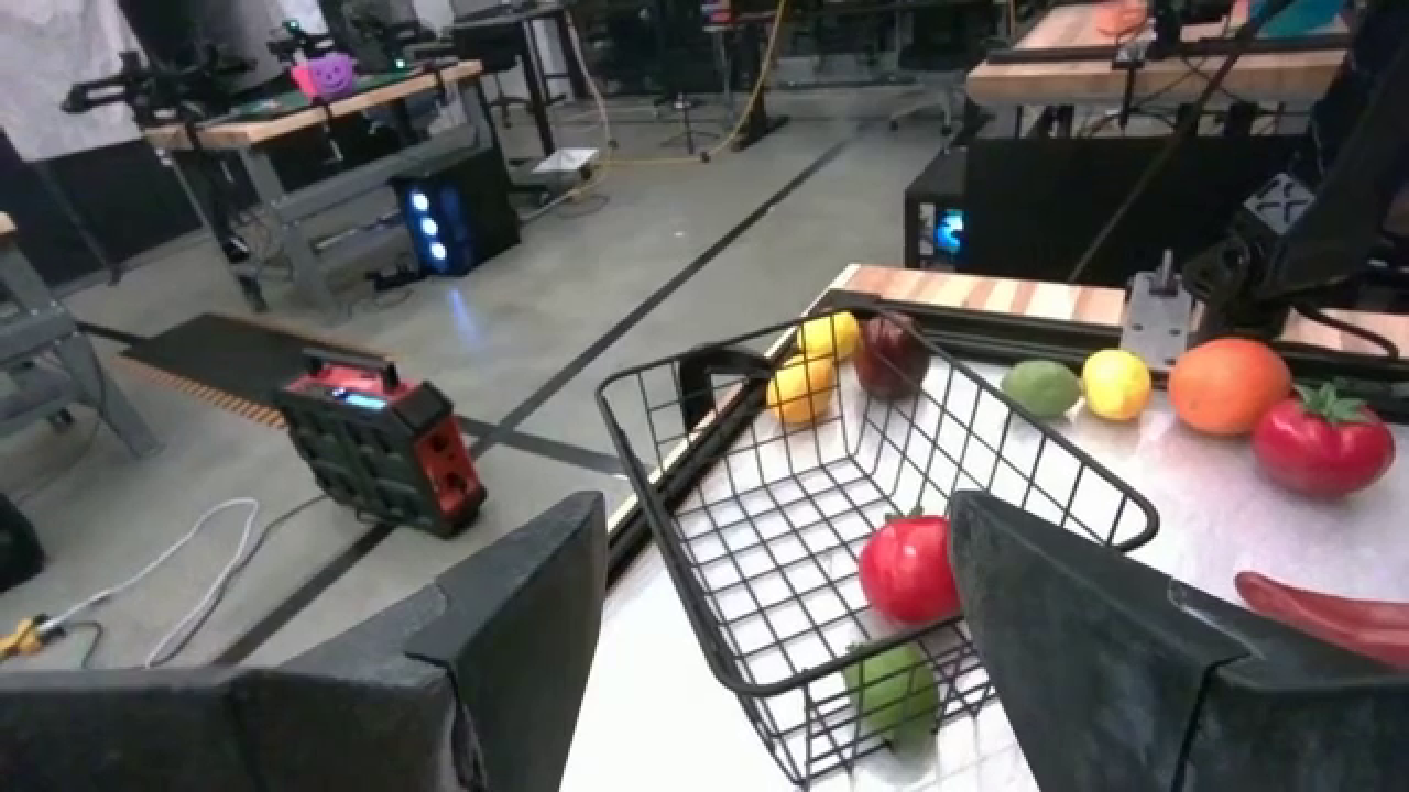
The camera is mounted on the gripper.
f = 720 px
Which way should the wrist camera pan, left or right, to push the round yellow fruit near (1117, 383) out of the image soonest?
Answer: left
To slide the round green pebbled fruit near (1040, 386) toward the red pepper near (1361, 625), which way do I push it, right or left, from the camera's view?
Answer: right
After a horizontal mirror of the image, is the round green pebbled fruit near (1040, 386) found to the right or left of the red pepper near (1361, 625)?
Answer: right
To make 'the round yellow fruit near (1117, 383) is ___ the camera than the red pepper near (1361, 625)' false, which would you put in the blank, farther from or closer to?
Answer: closer to
Were the photo printed and hung upside down on a wall, which of the red pepper near (1361, 625) or the round green pebbled fruit near (1040, 386) would be seen nearer the ceiling?
Answer: the red pepper
